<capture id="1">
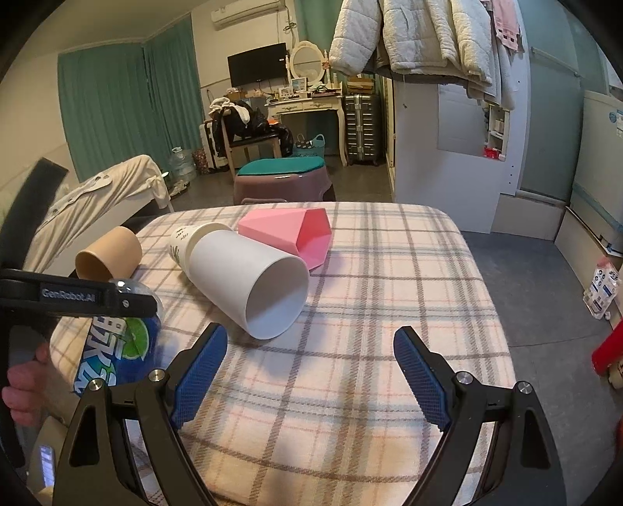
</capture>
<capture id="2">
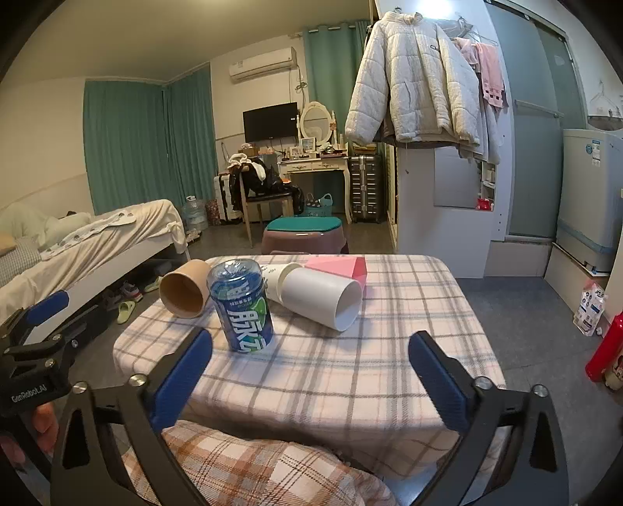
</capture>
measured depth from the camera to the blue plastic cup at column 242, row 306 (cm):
26.7
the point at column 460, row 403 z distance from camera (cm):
5.6
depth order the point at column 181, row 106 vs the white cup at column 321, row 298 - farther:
point at column 181, row 106
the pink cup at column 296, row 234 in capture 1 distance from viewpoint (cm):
22.0
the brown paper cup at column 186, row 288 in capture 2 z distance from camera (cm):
42.5
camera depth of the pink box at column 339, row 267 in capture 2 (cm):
37.7
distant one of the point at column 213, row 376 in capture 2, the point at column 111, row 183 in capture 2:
point at column 111, row 183 in capture 2
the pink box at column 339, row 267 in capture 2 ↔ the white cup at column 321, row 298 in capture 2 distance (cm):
8.9
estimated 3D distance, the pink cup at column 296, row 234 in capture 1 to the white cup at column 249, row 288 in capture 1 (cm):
8.3
